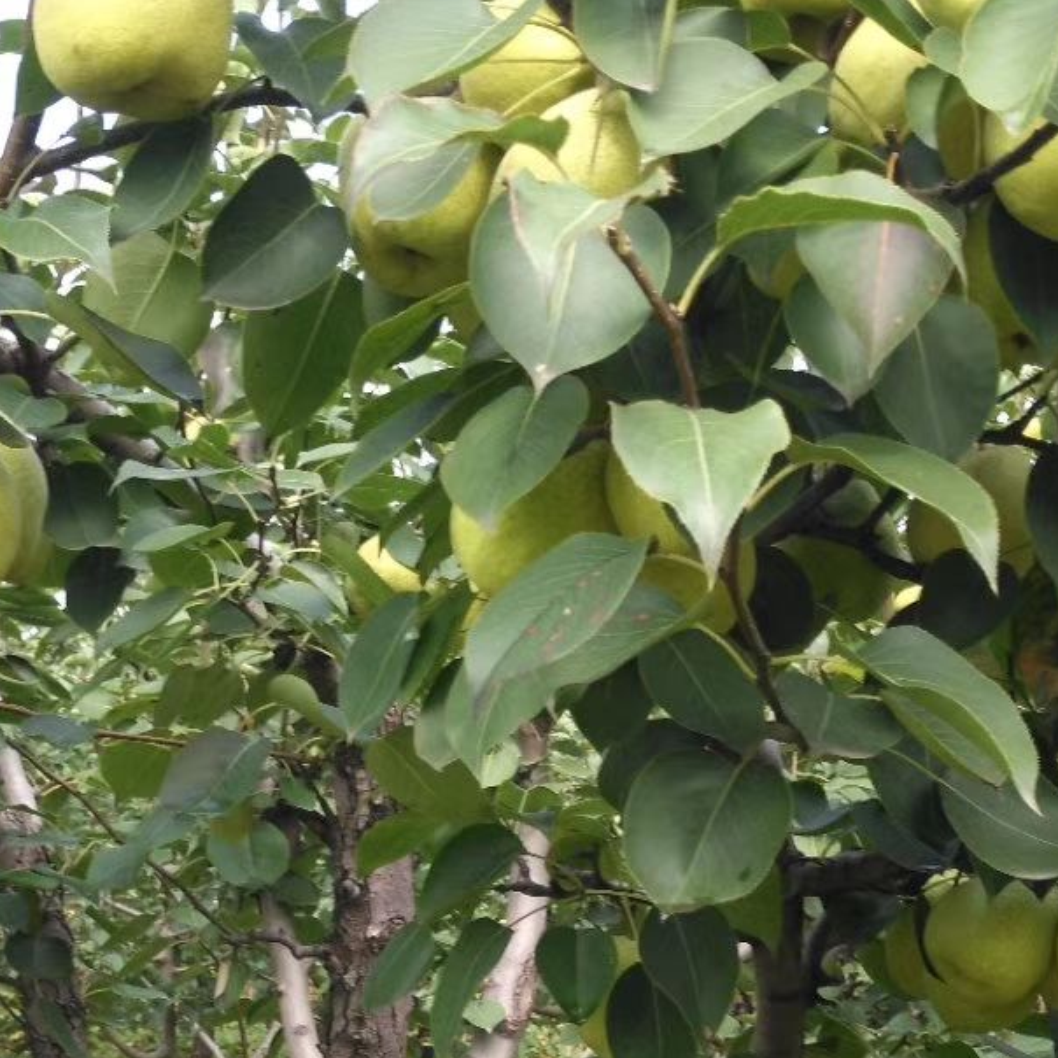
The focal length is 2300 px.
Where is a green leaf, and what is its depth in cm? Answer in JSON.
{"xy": [836, 209], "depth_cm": 70.8}
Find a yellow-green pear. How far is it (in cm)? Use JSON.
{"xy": [134, 13], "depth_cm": 93.6}
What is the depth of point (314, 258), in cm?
97.1
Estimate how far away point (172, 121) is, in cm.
100.5
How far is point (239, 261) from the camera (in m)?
0.970
